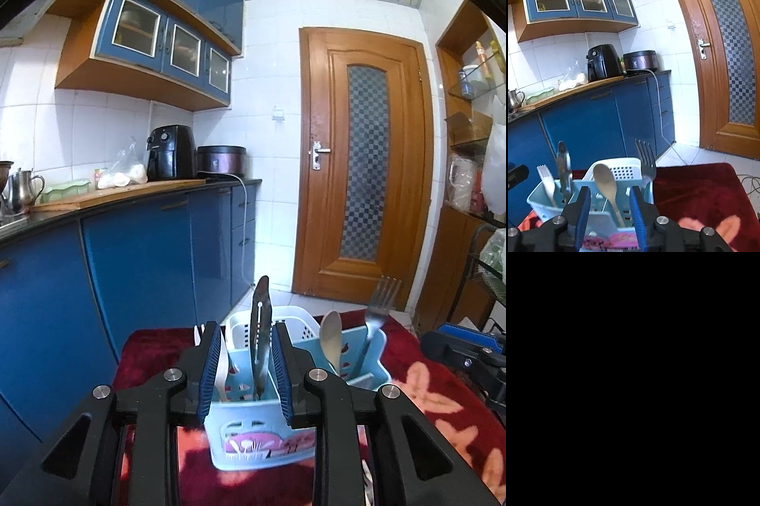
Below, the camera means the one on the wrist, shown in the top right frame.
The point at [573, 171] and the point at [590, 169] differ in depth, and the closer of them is the point at [590, 169].
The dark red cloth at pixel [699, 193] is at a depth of 331 millimeters.
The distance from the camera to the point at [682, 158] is 1445 millimeters.
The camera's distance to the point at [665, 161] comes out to 1441 millimeters.
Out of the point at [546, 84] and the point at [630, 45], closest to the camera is the point at [546, 84].
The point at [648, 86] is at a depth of 1238 millimeters.
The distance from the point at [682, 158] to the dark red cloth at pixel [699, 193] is 1167 millimeters.
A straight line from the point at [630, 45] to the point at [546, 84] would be 1009 millimeters long.
